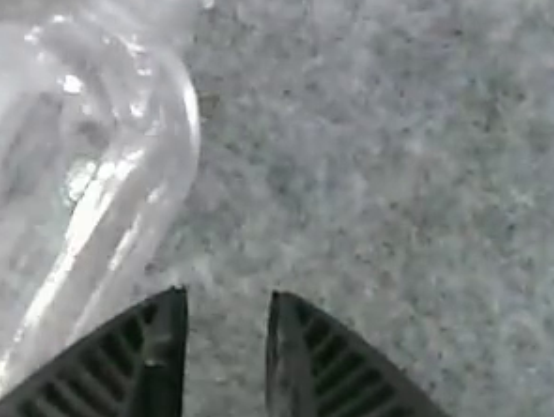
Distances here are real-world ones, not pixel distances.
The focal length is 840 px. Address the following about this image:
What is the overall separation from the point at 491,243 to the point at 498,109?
0.89 inches

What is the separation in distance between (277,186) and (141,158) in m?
0.023

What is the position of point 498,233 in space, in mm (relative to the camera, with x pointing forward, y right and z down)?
(142, 37, 4)

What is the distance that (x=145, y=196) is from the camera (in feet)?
0.451

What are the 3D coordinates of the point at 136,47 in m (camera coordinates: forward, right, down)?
(0.138, -0.023, -0.026)

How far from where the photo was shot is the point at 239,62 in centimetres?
14.0

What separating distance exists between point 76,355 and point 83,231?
0.031 metres

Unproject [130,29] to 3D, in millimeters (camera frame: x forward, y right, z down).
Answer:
(139, -24, -30)

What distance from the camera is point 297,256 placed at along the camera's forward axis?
139mm

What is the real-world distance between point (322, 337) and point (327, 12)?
0.056 metres

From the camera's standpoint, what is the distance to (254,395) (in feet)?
0.450

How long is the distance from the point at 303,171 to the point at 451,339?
3.7 centimetres

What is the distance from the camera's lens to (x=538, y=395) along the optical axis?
14.1cm

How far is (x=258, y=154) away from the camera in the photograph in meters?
0.140

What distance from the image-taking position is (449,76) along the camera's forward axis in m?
0.143

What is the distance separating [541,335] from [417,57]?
5.1 cm

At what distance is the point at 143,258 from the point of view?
0.137m

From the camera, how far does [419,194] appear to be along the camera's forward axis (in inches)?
5.56
